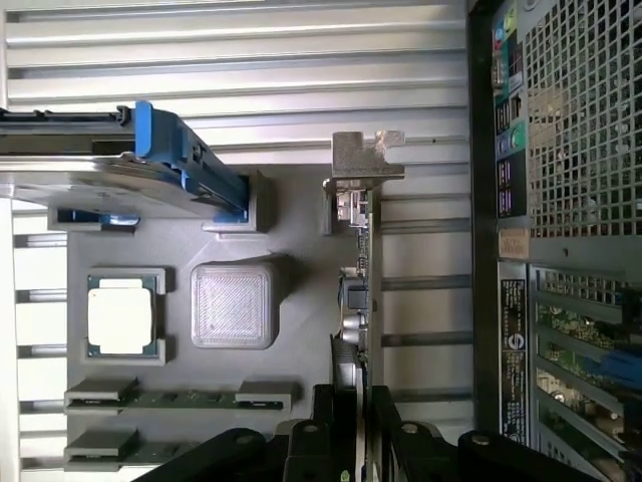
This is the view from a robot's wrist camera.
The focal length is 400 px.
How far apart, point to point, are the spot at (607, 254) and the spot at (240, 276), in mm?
139mm.
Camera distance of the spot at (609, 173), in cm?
14.9cm.
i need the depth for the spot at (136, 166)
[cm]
12.2cm.
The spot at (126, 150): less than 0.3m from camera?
Yes.
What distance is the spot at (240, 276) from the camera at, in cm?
12.4cm.
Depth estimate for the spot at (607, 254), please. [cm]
15.1cm.
